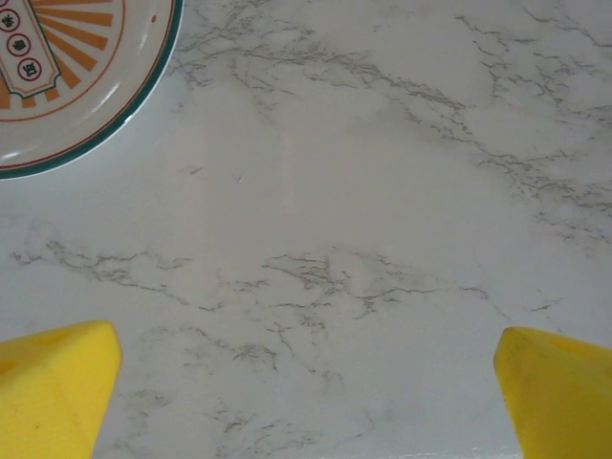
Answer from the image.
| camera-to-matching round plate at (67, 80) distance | 0.204 meters. |
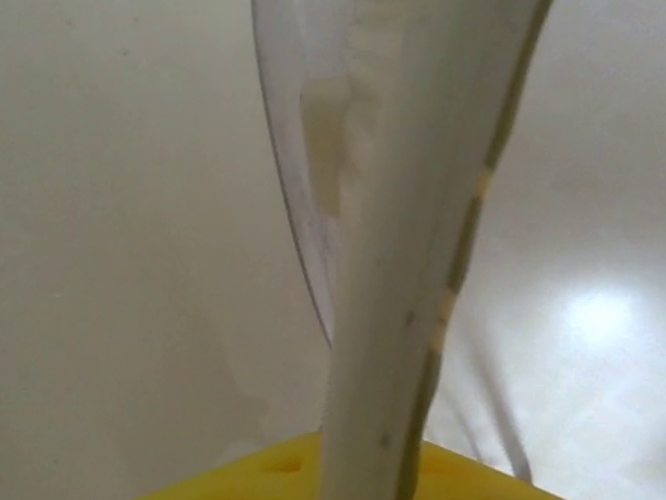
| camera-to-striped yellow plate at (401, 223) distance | 0.051 meters. |
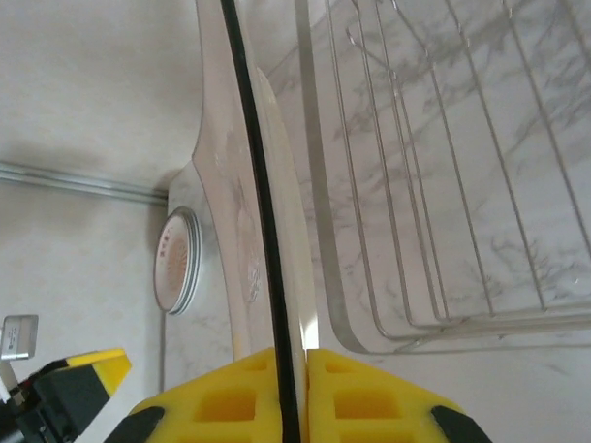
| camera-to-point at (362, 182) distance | 0.384 meters. |
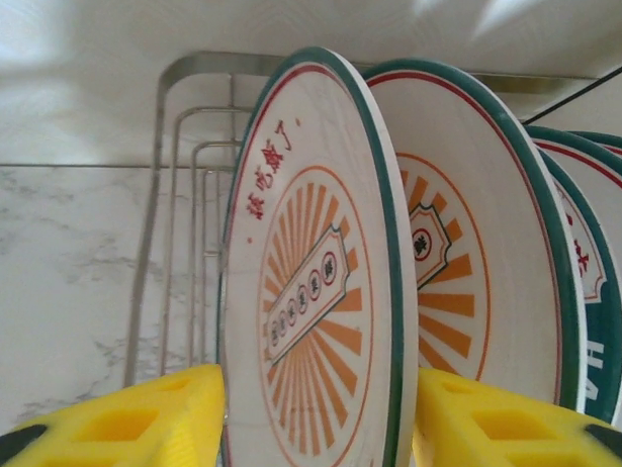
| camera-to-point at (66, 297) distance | 0.257 meters. |
